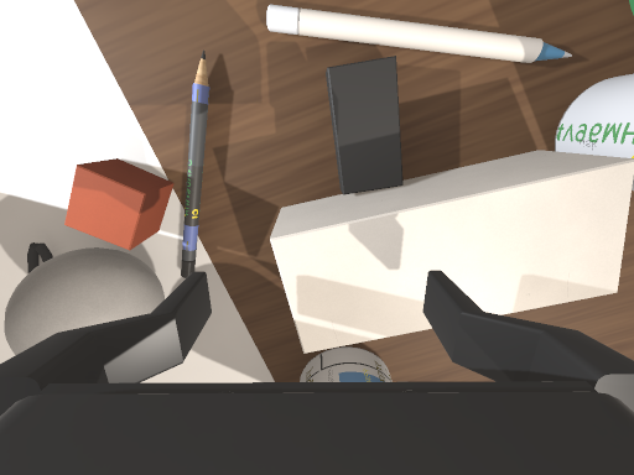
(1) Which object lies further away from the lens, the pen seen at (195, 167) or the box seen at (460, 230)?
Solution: The pen
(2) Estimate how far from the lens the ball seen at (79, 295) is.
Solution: Roughly 5.2 in
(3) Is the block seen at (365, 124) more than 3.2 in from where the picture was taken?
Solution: Yes
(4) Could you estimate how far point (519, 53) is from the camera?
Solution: Roughly 5.6 in
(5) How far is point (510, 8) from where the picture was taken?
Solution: Roughly 5.7 in
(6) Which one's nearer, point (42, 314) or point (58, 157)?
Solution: Point (42, 314)
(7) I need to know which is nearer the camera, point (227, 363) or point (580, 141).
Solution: Point (580, 141)
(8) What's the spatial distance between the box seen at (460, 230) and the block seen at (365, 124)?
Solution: Roughly 2.6 in
